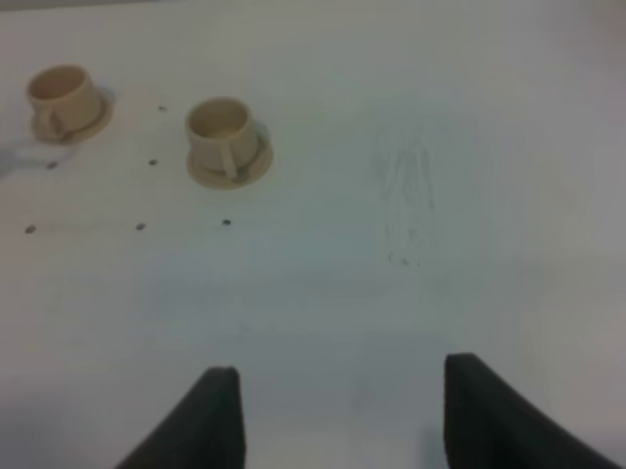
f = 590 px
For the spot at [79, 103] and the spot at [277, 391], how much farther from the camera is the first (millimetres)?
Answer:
139 mm
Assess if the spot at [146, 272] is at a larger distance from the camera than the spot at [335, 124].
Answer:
No
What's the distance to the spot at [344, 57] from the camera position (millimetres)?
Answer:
539 mm
